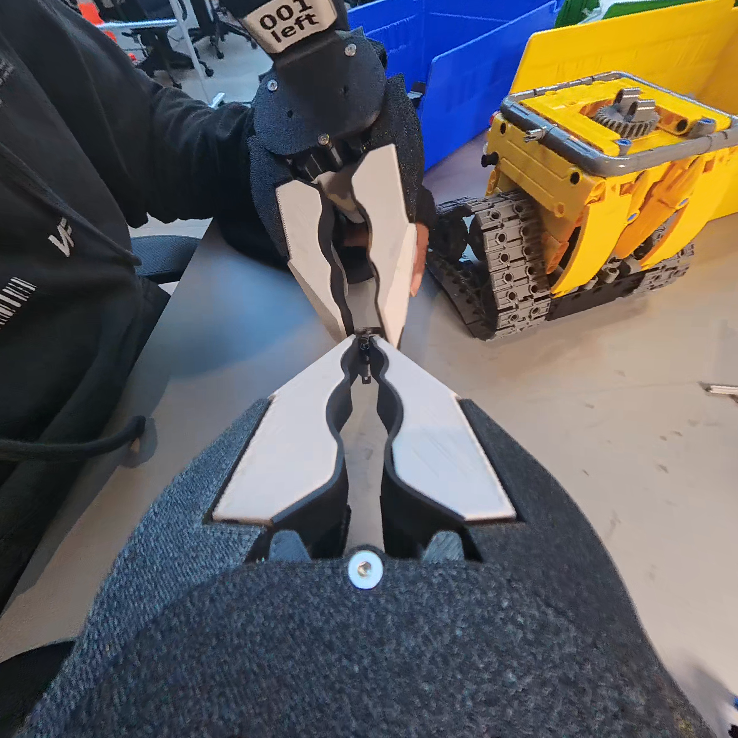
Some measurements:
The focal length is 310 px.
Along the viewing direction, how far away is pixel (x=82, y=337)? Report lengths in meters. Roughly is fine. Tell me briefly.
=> About 0.19 m from the camera.
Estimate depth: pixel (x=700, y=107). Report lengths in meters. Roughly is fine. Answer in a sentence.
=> The camera is 0.16 m from pixel (x=700, y=107).
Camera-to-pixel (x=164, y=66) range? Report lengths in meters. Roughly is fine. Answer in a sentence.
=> That's 2.81 m.
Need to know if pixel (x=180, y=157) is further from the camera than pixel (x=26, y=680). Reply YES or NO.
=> YES.
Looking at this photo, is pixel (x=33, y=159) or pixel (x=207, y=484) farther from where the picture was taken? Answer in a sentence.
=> The farther one is pixel (x=33, y=159).
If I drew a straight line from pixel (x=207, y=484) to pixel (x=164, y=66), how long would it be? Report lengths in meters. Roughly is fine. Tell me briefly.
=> Somewhere around 4.29 m.
